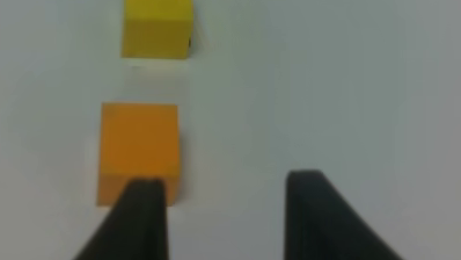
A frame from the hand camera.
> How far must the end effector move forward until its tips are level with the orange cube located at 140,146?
The orange cube located at 140,146: 8.1 inches.
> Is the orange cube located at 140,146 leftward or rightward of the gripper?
Left, as far as I can tell.
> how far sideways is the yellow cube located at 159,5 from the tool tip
Looks like 0.6 inches left.
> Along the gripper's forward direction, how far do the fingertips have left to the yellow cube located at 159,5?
Something like 11.1 inches.
